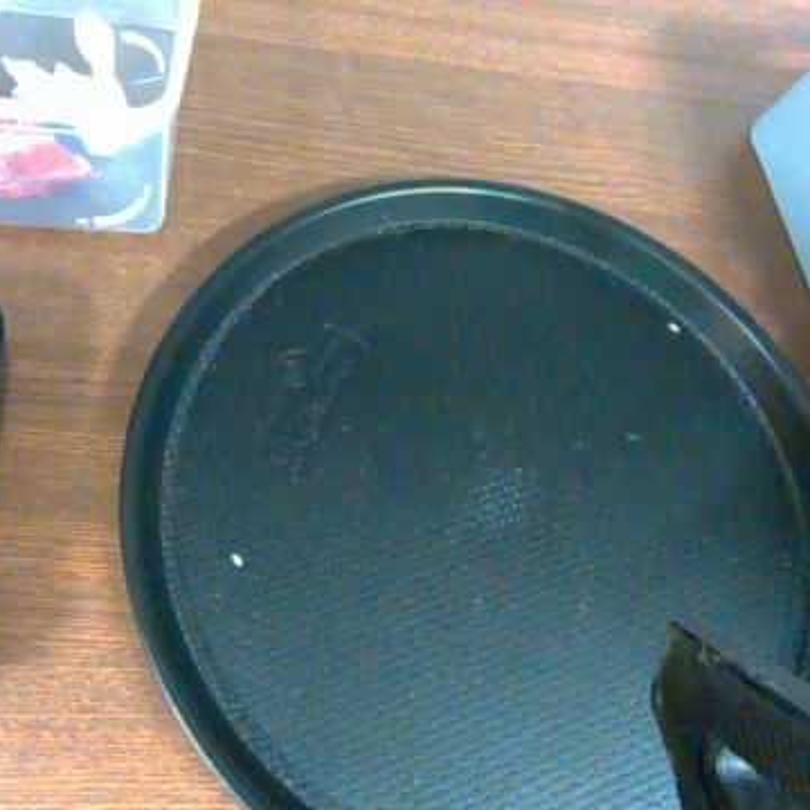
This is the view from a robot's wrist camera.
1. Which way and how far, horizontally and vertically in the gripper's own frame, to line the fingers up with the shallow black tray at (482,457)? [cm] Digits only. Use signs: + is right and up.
(8.8, -11.3)
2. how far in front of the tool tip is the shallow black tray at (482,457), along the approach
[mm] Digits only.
248
